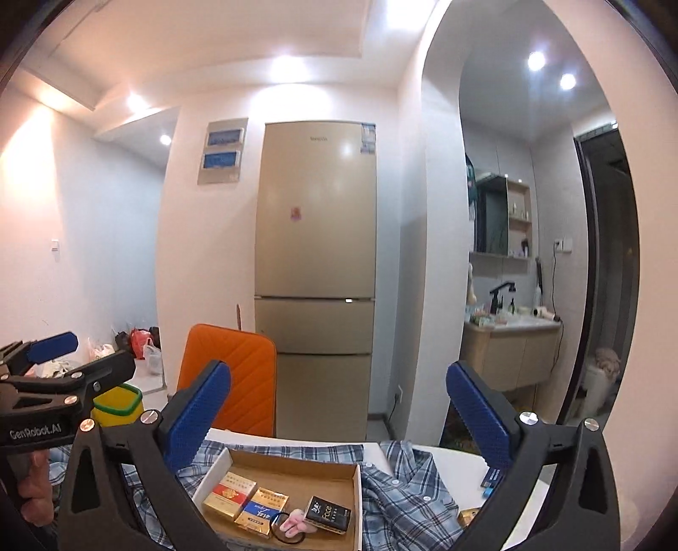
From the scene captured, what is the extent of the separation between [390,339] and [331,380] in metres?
0.664

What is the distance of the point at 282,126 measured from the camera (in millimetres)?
1008

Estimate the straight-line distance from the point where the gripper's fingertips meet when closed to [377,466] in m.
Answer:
0.426

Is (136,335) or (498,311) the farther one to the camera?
(136,335)

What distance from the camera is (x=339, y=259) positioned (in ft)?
3.508

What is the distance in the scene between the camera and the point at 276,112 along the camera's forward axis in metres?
1.473

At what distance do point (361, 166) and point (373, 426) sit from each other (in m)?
1.587

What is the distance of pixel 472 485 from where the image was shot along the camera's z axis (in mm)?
319

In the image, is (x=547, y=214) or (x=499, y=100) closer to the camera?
(x=499, y=100)

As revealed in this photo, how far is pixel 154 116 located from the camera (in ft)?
4.862

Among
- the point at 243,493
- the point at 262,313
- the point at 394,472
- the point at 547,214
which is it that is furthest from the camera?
the point at 547,214

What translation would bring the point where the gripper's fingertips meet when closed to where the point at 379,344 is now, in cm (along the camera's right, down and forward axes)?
(26.0, 34.2, 151.8)

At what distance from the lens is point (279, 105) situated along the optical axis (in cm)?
146.8

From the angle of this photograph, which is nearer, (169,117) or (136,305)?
(169,117)

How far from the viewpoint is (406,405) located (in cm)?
129.0

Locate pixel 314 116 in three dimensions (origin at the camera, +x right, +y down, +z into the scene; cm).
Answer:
(-16.3, -114.3, 148.9)

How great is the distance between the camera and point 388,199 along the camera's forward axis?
5.155ft

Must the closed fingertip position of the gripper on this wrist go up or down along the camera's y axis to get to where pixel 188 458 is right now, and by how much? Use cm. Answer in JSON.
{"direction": "down", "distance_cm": 2.1}

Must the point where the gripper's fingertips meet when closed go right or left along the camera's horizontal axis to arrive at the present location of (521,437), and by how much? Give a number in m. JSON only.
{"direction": "right", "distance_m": 0.055}

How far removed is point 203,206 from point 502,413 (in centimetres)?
181.9

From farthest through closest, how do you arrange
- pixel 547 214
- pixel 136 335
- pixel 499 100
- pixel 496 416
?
pixel 136 335, pixel 547 214, pixel 499 100, pixel 496 416

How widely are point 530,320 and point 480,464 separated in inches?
53.23

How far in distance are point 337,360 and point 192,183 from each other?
4.872ft

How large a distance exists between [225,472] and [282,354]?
75.1 cm

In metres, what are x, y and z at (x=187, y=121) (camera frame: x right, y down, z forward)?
(-1.148, -1.255, 1.438)

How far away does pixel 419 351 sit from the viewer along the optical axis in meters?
1.198

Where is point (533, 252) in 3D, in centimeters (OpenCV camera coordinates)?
(152.9, -26.3, 161.2)
